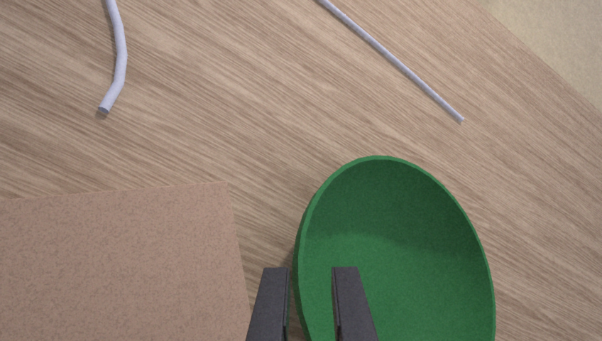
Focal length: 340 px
The in-plane displacement between the gripper axis and pixel (90, 52) amounts to 0.14m to the left and 0.05m up.
The lateral move that lines the hand up with the bowl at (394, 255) is 0.07m to the right.
The forward distance from the fingertips along the approach axis to pixel (164, 183) is 0.10m.
Pixel (497, 146) lies roughly 0.38m from the fingertips.
To center on pixel (164, 183), the arm must translate left.
